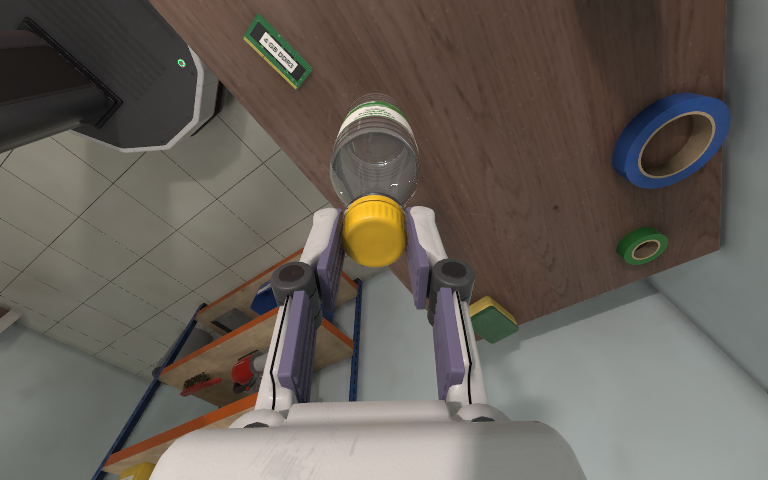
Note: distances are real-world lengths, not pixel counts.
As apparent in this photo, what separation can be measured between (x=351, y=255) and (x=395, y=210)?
30 mm

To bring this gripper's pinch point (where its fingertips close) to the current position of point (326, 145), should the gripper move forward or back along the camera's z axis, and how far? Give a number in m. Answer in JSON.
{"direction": "forward", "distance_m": 0.236}

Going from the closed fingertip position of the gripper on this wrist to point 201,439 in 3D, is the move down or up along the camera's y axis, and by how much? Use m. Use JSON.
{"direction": "down", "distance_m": 0.031}

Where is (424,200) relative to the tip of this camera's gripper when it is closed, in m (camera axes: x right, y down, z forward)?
(0.063, -0.060, 0.286)

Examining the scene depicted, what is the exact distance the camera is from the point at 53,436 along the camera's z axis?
1.705 meters

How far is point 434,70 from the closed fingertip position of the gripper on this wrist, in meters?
0.275

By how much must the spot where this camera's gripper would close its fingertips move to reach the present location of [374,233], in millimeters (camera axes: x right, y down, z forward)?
(0, -6, -4)

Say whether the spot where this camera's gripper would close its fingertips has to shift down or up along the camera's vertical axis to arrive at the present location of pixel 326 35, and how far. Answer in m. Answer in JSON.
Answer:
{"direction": "up", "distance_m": 0.215}

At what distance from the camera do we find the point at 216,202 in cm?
133.4

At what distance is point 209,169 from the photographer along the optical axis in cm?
124.1

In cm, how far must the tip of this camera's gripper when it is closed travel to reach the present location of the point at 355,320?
132.5

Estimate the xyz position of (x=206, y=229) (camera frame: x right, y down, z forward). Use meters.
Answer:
(-0.860, -0.051, 1.420)

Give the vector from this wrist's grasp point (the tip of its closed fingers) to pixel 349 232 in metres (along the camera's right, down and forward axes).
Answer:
(-0.011, -0.006, -0.005)

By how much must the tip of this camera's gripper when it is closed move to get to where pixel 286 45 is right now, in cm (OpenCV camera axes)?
(-9.8, -20.6, 17.1)

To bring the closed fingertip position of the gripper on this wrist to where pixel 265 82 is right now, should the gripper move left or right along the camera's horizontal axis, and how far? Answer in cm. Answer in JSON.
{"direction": "left", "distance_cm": 12.9}

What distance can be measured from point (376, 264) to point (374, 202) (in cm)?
3.0

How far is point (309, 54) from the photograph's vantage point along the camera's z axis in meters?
0.314

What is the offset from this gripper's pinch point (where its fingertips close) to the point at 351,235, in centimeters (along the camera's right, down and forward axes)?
(-1.0, -0.5, -0.4)

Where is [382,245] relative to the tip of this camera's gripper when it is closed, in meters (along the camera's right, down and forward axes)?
(0.004, 0.000, 0.000)

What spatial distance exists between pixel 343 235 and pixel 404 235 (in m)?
0.028
